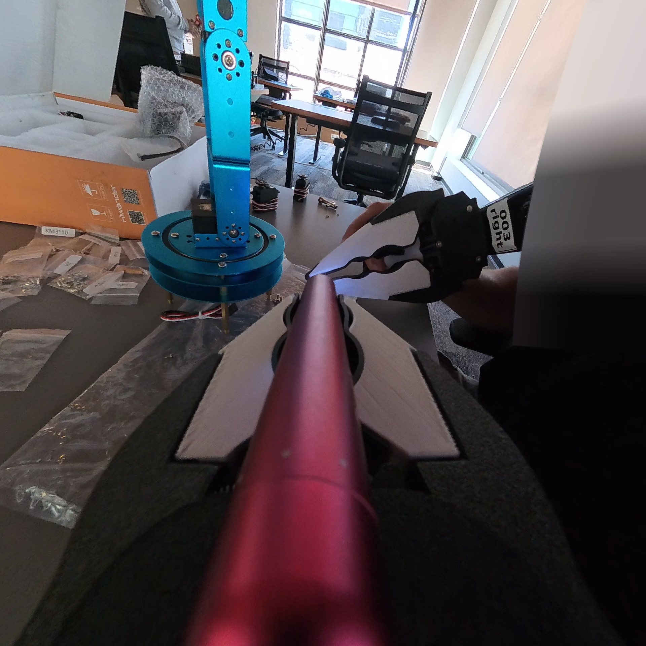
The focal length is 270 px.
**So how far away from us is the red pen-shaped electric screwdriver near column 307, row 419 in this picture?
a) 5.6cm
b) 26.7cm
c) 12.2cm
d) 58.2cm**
a

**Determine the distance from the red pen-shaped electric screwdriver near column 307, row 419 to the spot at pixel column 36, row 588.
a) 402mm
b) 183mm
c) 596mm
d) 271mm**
b

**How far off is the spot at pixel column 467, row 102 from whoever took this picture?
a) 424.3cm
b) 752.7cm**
a

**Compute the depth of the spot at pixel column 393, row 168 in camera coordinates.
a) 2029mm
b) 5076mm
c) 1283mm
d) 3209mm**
a

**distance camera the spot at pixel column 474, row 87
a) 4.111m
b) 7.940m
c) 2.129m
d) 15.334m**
a

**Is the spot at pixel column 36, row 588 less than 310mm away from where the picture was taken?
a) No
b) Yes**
b

